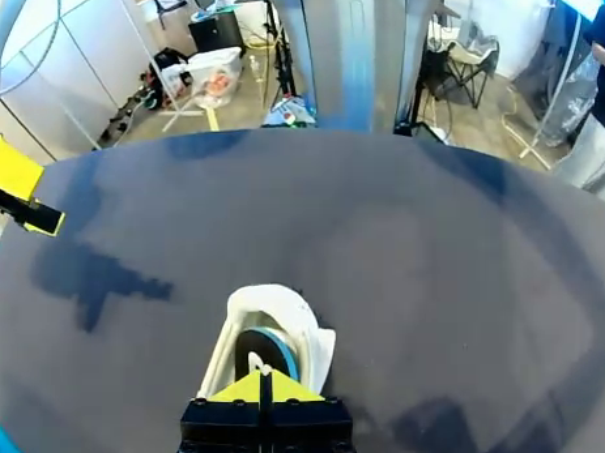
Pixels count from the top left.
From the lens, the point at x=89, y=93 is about 155.6 cm away.
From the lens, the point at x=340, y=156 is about 37.5 cm away.
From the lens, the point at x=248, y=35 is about 235.0 cm away.
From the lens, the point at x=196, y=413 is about 6.5 cm away.
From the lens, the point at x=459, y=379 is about 21.5 cm away.
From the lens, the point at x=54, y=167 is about 49.4 cm away.
